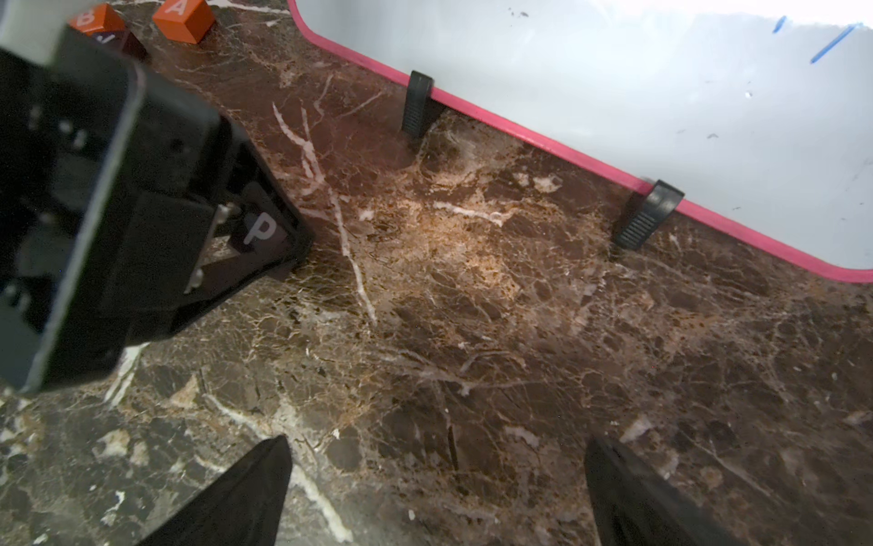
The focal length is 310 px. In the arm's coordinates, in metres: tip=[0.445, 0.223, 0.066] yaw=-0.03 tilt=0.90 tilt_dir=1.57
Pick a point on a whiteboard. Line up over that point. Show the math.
Whiteboard: at (719, 101)
Where the gripper would land: (437, 449)
Error right in the image ≈ 0.123 m
Error up in the image ≈ 0.128 m
Image right, in the arm's axes = (cos(yaw), sin(yaw)) = (cos(-0.03), sin(-0.03)) = (1.000, -0.030)
Image up, in the arm's axes = (-sin(yaw), cos(yaw)) = (0.030, 1.000)
Move = error right × image right + error up × image up = 0.123 × (1.000, -0.030) + 0.128 × (0.030, 1.000) = (0.127, 0.124) m
Goal = tip + move = (0.445, 0.223) + (0.127, 0.124) = (0.572, 0.347) m
Distance to move = √(0.127² + 0.124²) = 0.177 m
Lined up before moving (within 0.02 m)? 0.177 ≥ 0.02, so no
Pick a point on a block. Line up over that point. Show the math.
Block: at (183, 19)
Where the gripper would land: (437, 449)
Error right in the image ≈ -0.192 m
Error up in the image ≈ 0.268 m
Image right, in the arm's axes = (cos(yaw), sin(yaw)) = (cos(-0.03), sin(-0.03)) = (1.000, -0.030)
Image up, in the arm's axes = (-sin(yaw), cos(yaw)) = (0.030, 1.000)
Move = error right × image right + error up × image up = -0.192 × (1.000, -0.030) + 0.268 × (0.030, 1.000) = (-0.184, 0.274) m
Goal = tip + move = (0.445, 0.223) + (-0.184, 0.274) = (0.261, 0.497) m
Distance to move = √((-0.184)² + 0.274²) = 0.330 m
Lined up before moving (within 0.02 m)? 0.330 ≥ 0.02, so no
